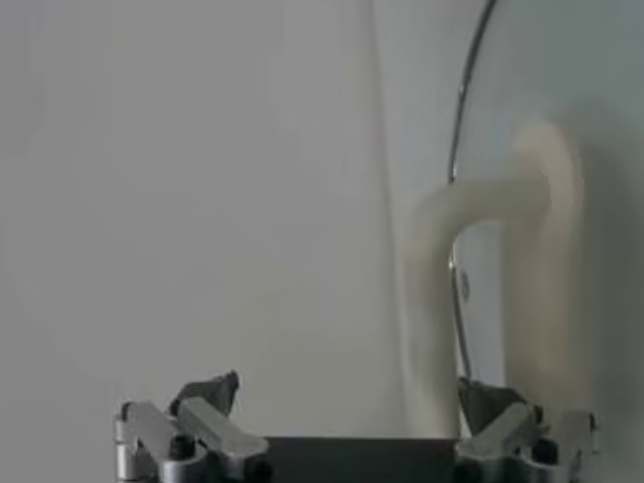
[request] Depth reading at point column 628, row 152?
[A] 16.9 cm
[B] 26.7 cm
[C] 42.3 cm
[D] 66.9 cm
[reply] [A] 16.9 cm
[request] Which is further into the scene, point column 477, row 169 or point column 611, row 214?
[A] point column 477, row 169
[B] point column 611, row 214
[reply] [A] point column 477, row 169
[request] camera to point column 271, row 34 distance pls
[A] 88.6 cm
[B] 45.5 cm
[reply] [B] 45.5 cm
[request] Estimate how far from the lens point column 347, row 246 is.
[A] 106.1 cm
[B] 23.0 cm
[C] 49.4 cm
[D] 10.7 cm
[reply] [C] 49.4 cm
